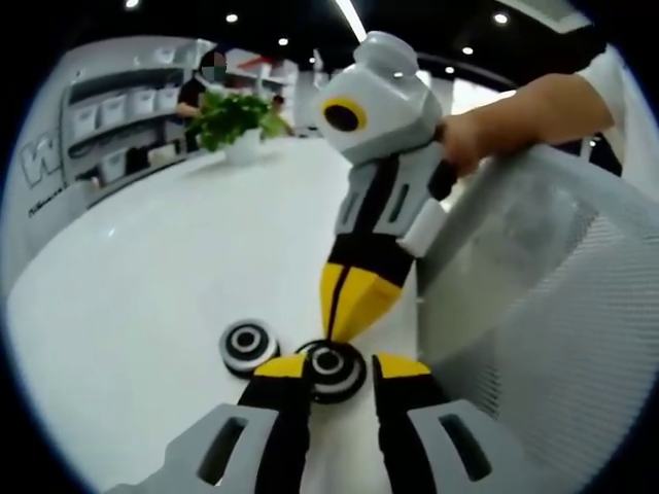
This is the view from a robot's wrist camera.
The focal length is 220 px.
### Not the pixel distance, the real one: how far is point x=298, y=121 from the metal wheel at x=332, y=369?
I get 5.107 metres.

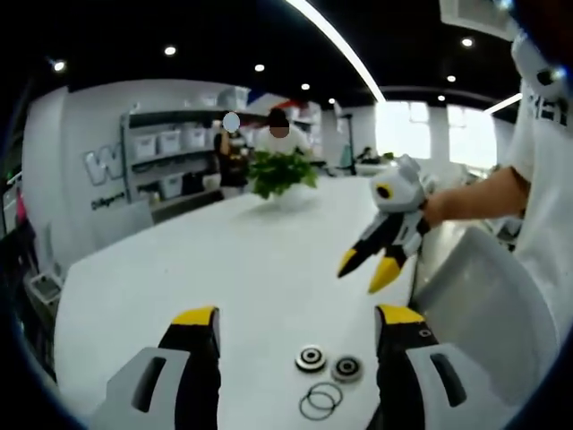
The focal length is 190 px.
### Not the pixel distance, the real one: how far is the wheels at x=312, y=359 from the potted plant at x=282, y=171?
I get 0.749 metres.

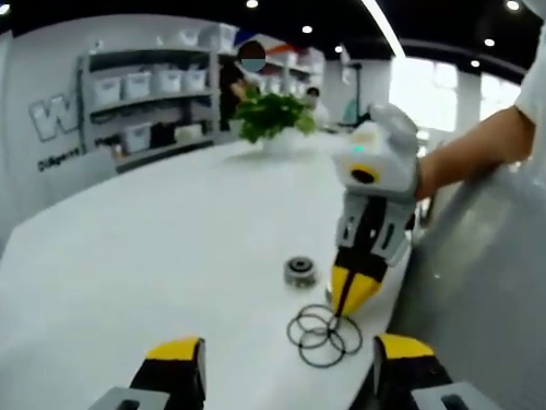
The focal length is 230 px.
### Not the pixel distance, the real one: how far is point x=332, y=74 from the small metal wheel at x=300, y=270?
I get 5.392 metres.

